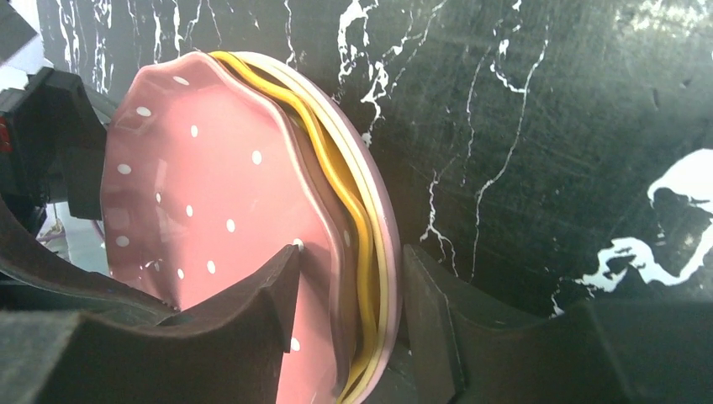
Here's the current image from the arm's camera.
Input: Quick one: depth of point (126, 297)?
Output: 19.3 cm
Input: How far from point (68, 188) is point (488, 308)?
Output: 27.0 cm
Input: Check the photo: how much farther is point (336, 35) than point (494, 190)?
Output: 3.5 cm
